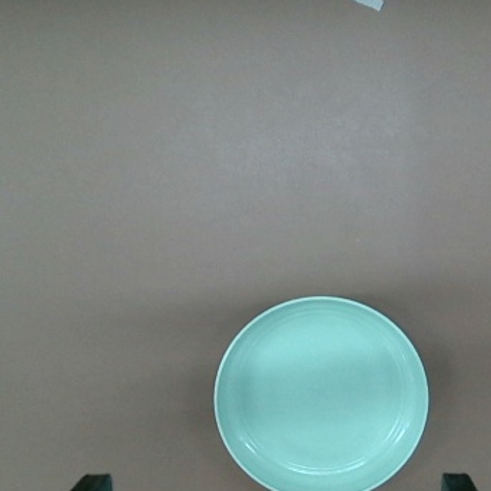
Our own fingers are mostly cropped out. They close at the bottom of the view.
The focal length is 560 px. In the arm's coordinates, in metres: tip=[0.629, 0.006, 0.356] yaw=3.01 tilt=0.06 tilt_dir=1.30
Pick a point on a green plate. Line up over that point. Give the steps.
Green plate: at (319, 392)
Spot straight below the gripper: (306, 286)
Gap right in the picture ≈ 0.011 m
Gap up in the picture ≈ -0.103 m
Picture right, in the arm's axes = (cos(yaw), sin(yaw)) = (cos(3.01), sin(3.01)) = (-0.991, 0.131)
Picture up, in the arm's axes = (-sin(yaw), cos(yaw)) = (-0.131, -0.991)
Move = gap right × picture right + gap up × picture up = 0.011 × (-0.991, 0.131) + (-0.103) × (-0.131, -0.991) = (0.003, 0.104) m
Goal = tip + move = (0.629, 0.006) + (0.003, 0.104) = (0.632, 0.110) m
Distance to move = √(0.003² + 0.104²) = 0.104 m
Lined up before moving (within 0.02 m)? 0.104 ≥ 0.02, so no
